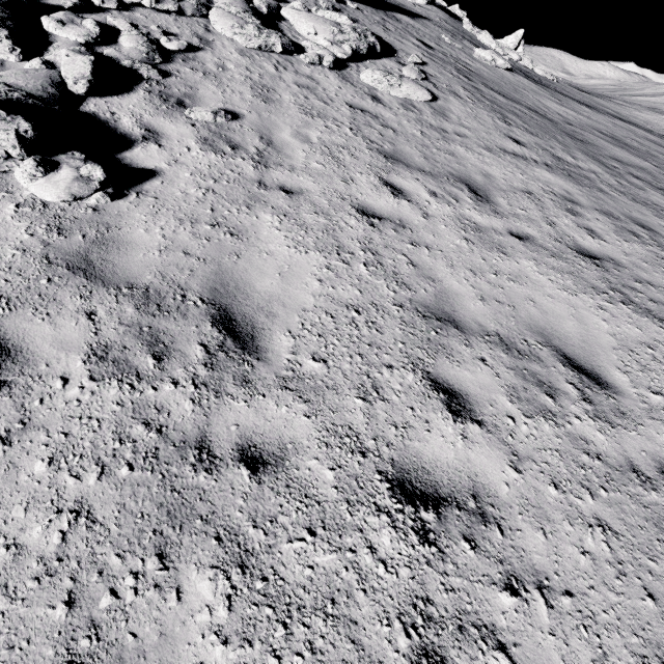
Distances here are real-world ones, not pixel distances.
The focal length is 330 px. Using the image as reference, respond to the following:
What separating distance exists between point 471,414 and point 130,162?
18.4 feet

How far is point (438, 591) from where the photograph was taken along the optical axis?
2359 mm

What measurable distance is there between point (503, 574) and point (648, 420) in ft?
8.87

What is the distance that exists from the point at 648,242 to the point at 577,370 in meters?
5.25

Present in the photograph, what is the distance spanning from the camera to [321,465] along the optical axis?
2.76m

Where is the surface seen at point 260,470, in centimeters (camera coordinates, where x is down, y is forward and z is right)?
(111, 266, -57)

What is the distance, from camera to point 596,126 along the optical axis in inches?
549

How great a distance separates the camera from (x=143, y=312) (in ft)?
10.9

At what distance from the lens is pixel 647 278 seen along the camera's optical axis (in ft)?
19.4

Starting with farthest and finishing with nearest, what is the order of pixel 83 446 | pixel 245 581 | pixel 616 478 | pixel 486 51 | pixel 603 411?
pixel 486 51 → pixel 603 411 → pixel 616 478 → pixel 83 446 → pixel 245 581

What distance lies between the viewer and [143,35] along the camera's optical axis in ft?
22.3

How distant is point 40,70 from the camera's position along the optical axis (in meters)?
5.22

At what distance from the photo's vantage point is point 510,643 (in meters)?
2.25

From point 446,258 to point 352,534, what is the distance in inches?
157

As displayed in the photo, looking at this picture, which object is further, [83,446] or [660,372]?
[660,372]

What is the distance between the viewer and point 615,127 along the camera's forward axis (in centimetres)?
1557

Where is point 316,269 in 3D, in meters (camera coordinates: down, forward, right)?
(-0.80, 4.24, -0.19)

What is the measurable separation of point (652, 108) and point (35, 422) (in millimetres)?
50023

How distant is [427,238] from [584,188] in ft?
19.4

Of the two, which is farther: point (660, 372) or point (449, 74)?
point (449, 74)

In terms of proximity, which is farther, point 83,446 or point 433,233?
point 433,233

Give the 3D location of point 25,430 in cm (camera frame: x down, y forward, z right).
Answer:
(73, 247, -229)

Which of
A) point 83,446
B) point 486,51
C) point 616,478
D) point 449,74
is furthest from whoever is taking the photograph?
point 486,51
